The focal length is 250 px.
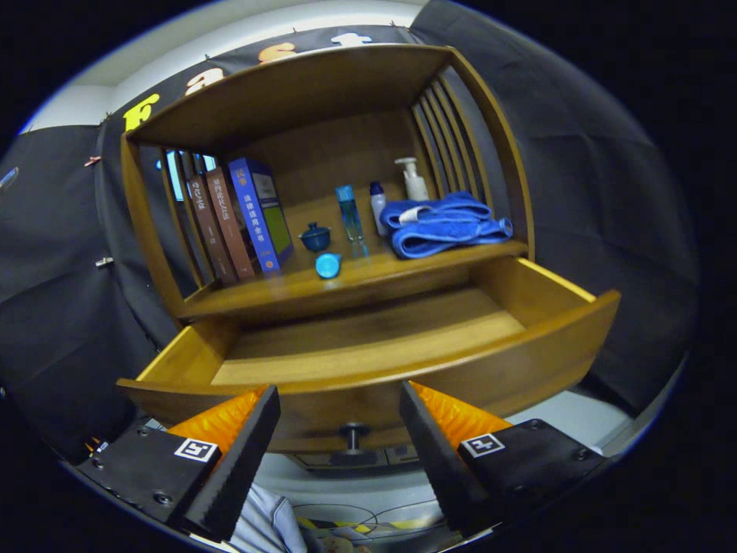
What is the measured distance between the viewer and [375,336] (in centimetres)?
37.1

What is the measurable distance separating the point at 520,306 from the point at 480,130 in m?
0.810

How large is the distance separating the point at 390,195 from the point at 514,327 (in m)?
0.444

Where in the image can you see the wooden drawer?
(379,349)

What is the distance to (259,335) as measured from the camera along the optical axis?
17.03 inches

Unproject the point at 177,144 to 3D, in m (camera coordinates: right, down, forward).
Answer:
(-0.376, -0.324, 0.331)

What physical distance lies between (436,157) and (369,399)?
0.579 meters

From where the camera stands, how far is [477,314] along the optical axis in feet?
1.195

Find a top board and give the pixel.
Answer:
[295,91]

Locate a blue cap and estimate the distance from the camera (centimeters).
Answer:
(376, 189), 50.2 centimeters

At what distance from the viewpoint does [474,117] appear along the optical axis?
0.699 metres

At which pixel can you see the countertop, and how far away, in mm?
(303, 288), 311 mm

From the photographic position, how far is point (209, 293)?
1.310ft

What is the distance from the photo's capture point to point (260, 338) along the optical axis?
42.3 centimetres

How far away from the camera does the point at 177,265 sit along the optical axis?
914mm

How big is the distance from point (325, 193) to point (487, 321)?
0.482 meters

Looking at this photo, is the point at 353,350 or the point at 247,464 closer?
the point at 247,464

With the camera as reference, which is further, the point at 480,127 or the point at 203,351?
the point at 480,127

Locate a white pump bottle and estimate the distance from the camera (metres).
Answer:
(413, 180), 0.492 metres

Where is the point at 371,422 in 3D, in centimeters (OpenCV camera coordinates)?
(0.6, 12.7, 16.2)

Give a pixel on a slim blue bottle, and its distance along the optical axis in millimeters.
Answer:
(348, 213), 508 millimeters

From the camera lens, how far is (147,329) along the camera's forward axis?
0.933m

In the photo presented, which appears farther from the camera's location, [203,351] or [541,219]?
[541,219]
